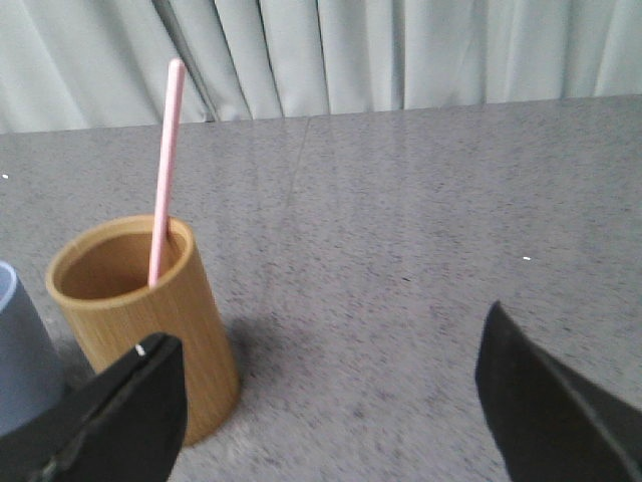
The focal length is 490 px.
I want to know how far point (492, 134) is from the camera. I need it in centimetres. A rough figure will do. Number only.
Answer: 62
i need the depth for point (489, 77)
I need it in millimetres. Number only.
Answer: 683
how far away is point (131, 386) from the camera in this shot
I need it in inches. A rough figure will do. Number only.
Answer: 4
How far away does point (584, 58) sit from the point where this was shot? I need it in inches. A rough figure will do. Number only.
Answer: 26
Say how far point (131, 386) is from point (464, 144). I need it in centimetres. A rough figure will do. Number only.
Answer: 58
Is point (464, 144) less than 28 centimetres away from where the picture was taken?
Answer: No
